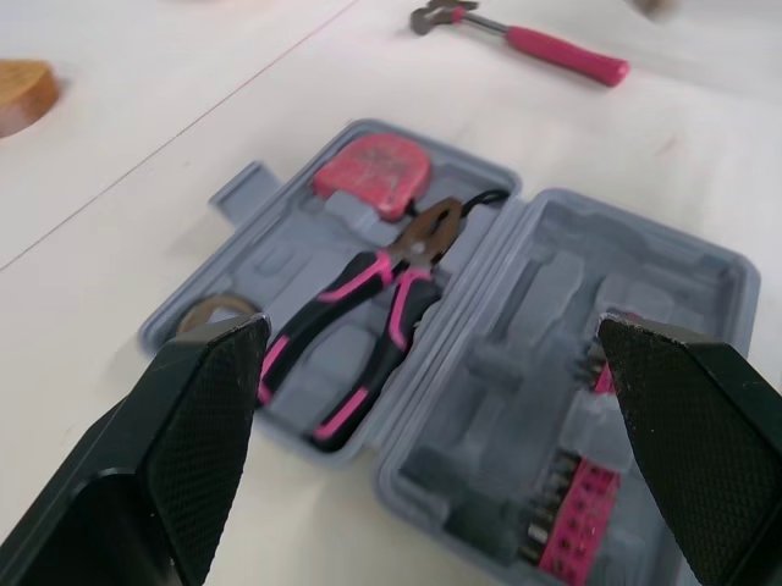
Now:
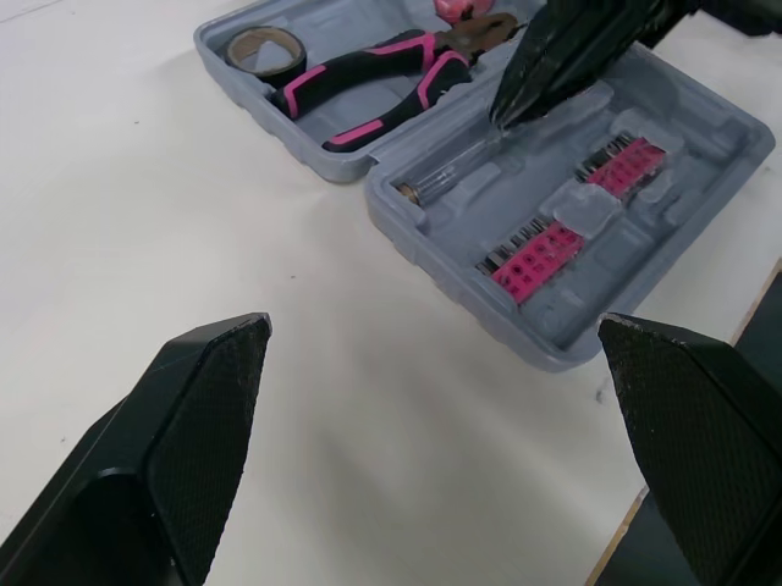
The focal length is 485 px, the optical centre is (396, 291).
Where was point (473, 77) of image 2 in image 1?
[441, 289]
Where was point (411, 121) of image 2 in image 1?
[397, 376]
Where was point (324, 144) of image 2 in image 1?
[312, 437]
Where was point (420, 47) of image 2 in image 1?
[378, 274]
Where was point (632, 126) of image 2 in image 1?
[617, 300]
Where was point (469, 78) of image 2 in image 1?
[438, 293]
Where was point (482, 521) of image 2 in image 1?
out of view
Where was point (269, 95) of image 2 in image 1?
hidden
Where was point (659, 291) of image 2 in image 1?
hidden
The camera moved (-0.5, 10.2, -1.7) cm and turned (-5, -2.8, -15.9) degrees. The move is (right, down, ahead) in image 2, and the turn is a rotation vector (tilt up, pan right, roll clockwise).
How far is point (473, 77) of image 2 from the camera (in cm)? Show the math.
Match in image 1: (441, 289)
Lens distortion: small
Corrected for the turn = (441, 289) rotated by (5, 2.8, 15.9) degrees = (470, 263)
Parallax in y = 263 - 77 = 186 px
Pixels from centre = 263 - 291 = -28 px
Depth = (focal length * move down - pixels from centre * move ahead) / parallax = (485 * 10.2 - (-28) * (-1.7)) / 186 = (4947 - 47.6) / 186 = 4899.4 / 186 = 26.3 cm
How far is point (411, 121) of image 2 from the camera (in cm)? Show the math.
Match in image 1: (397, 376)
Lens distortion: small
Corrected for the turn = (397, 376) rotated by (5, 2.8, 15.9) degrees = (403, 334)
Parallax in y = 334 - 121 = 213 px
Pixels from centre = 334 - 291 = 43 px
Depth = (focal length * move down - pixels from centre * move ahead) / parallax = (485 * 10.2 - 43 * (-1.7)) / 213 = (4947 - (-73.1)) / 213 = 5020.1 / 213 = 23.6 cm
